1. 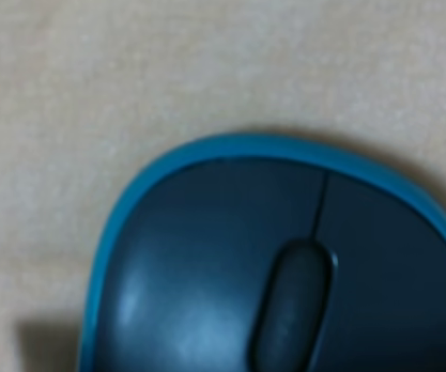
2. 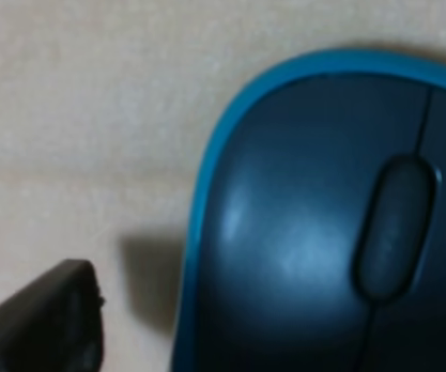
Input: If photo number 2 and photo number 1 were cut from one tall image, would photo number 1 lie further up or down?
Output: up
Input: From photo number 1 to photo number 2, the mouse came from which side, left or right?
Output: left
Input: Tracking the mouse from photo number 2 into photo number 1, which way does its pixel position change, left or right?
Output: left
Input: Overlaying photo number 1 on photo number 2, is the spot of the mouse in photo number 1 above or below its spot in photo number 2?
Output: below
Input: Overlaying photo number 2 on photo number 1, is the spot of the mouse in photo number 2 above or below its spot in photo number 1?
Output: above
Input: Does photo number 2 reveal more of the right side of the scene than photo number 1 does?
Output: no
